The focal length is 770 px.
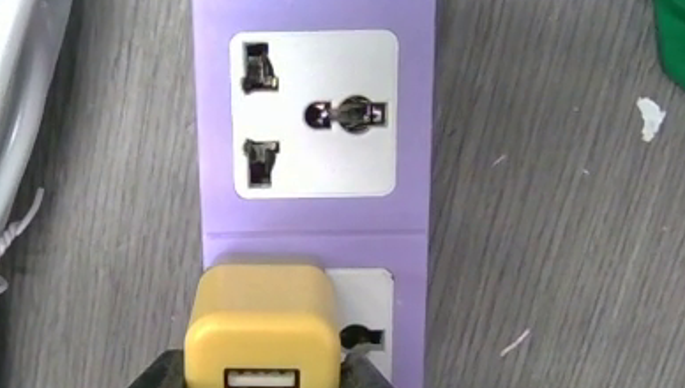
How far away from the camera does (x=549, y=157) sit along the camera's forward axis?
0.195 metres

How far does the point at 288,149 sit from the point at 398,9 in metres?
0.035

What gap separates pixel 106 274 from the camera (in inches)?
7.55

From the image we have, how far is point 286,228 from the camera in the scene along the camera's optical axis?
0.528 feet

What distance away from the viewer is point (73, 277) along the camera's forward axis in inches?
7.53

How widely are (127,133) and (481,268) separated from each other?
95 mm

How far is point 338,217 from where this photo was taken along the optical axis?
0.162m

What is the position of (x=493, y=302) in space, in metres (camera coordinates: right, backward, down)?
(0.039, -0.200, 0.028)

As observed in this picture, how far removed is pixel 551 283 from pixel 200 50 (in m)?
0.107

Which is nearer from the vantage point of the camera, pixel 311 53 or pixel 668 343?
pixel 311 53

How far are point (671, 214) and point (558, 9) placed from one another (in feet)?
0.193

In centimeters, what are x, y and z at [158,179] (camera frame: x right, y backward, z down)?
(-4.6, -18.9, -0.4)

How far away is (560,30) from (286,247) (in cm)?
8.5

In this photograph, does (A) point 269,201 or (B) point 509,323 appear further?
(B) point 509,323

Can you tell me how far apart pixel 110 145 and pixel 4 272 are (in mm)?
44

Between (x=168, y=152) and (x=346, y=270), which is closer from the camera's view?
(x=346, y=270)

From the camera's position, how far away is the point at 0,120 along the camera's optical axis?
147mm

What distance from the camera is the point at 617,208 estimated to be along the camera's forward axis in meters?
0.199

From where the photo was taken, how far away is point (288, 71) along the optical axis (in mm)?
156

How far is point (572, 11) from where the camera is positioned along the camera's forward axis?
18.9 cm

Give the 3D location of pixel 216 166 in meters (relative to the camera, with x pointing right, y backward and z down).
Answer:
(-0.026, -0.158, -0.005)
